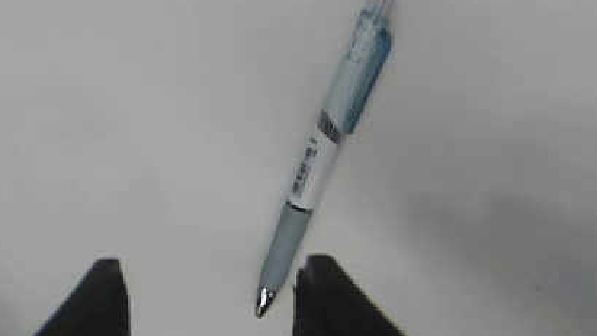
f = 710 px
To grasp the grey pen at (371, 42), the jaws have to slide right.
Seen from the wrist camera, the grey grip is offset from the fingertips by 3.8 cm to the right.
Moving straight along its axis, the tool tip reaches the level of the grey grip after 15.2 cm.
